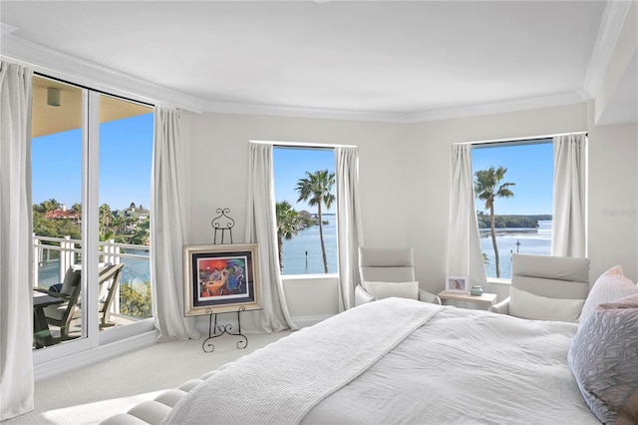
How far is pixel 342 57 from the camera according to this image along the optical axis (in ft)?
11.2

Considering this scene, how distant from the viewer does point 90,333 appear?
3768 millimetres

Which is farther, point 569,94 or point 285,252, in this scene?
point 285,252

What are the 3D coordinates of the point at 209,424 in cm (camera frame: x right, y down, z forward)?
(-40, 77, 154)

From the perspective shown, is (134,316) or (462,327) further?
(134,316)

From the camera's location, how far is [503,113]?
15.9 feet

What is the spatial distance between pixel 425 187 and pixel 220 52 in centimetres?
311

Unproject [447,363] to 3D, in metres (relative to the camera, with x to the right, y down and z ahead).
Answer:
(0.57, 0.67, 1.88)

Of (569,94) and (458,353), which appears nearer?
(458,353)

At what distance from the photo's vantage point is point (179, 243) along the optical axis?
177 inches

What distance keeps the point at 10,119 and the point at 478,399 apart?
11.1ft

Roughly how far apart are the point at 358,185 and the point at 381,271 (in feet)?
3.81

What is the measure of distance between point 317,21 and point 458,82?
1.89 metres

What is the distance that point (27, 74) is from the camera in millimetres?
3141

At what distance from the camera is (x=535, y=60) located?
351 centimetres

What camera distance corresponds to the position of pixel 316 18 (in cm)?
272

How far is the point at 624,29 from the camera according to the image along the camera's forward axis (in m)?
2.68

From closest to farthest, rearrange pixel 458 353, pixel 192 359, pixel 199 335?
pixel 458 353 < pixel 192 359 < pixel 199 335

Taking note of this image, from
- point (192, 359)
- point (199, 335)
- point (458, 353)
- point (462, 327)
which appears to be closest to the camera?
point (458, 353)

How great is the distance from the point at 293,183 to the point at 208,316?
6.21 feet

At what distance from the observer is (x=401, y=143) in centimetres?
548

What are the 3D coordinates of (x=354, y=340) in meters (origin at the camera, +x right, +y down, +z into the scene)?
(0.18, 0.66, 2.17)

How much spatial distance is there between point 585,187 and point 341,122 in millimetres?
2789
